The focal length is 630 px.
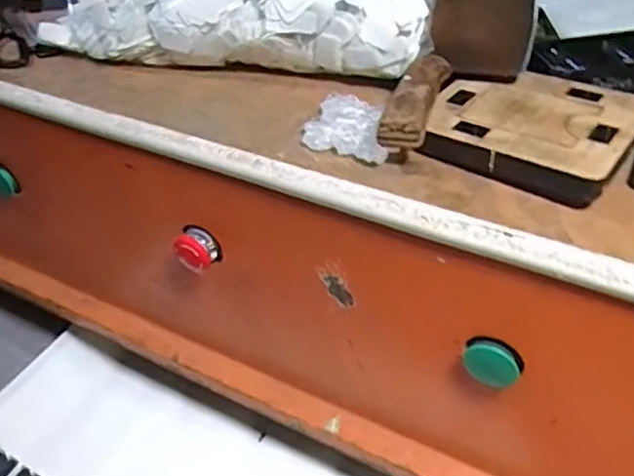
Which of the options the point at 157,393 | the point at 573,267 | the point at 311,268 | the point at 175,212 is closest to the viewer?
the point at 573,267

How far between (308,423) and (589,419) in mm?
257

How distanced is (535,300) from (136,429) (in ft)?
1.638

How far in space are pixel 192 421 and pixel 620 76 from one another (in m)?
0.563

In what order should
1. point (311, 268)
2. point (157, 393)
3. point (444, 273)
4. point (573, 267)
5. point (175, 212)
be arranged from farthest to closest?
1. point (157, 393)
2. point (175, 212)
3. point (311, 268)
4. point (444, 273)
5. point (573, 267)

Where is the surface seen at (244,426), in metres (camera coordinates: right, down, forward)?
(-0.081, 0.210, 0.717)

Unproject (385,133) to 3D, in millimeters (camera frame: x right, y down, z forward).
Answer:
(49, -75, 448)

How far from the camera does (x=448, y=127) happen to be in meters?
0.466

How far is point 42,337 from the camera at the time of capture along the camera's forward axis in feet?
2.712

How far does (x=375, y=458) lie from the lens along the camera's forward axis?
0.600 metres

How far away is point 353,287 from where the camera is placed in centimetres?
49.9

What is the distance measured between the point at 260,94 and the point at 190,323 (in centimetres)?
26.5

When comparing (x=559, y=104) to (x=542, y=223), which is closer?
(x=542, y=223)

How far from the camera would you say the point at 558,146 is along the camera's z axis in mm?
437

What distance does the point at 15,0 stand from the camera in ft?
2.363

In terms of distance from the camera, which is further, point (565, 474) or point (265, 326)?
point (265, 326)

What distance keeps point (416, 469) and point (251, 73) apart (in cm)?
39.1

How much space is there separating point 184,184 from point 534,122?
28.2cm

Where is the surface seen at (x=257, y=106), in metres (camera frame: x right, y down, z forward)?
(-0.052, -0.116, 0.550)

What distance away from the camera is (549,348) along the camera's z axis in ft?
1.475

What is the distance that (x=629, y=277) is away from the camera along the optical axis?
1.219ft

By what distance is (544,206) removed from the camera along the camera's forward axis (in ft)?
1.419

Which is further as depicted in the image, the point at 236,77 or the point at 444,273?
the point at 236,77
